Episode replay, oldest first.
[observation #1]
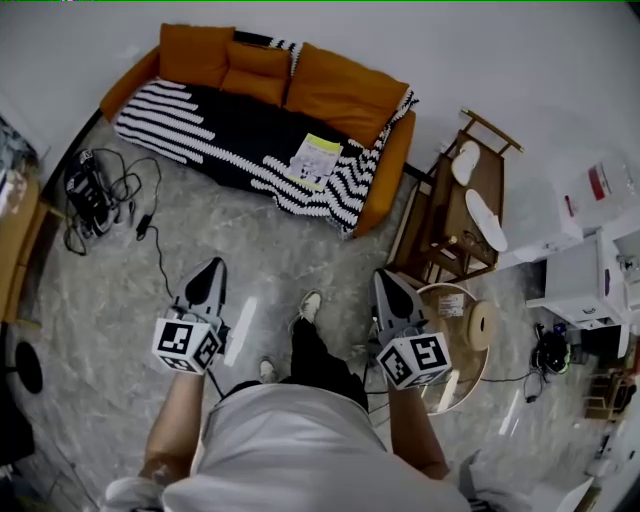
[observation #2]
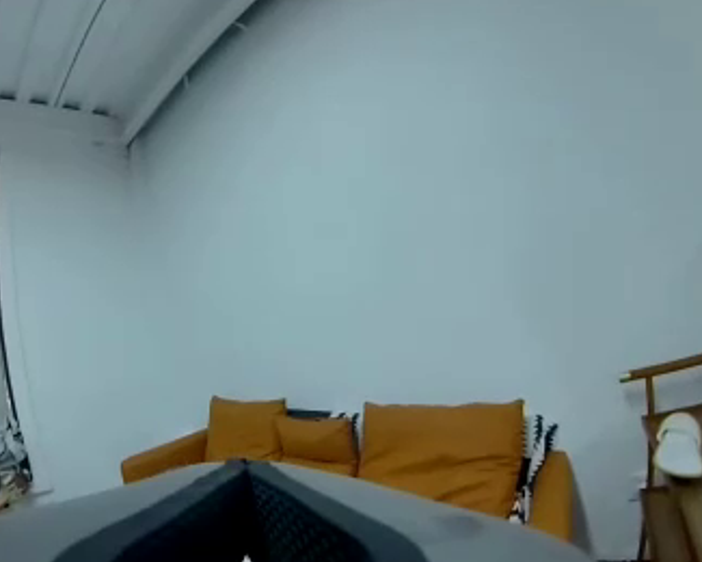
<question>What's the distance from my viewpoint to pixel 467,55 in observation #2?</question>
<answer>~3.6 ft</answer>
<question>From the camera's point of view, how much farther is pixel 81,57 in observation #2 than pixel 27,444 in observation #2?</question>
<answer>~0.8 ft</answer>
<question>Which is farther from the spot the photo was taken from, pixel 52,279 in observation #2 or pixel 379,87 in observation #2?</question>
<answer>Pixel 52,279 in observation #2</answer>
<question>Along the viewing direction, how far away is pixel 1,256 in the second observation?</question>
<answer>~4.2 ft</answer>
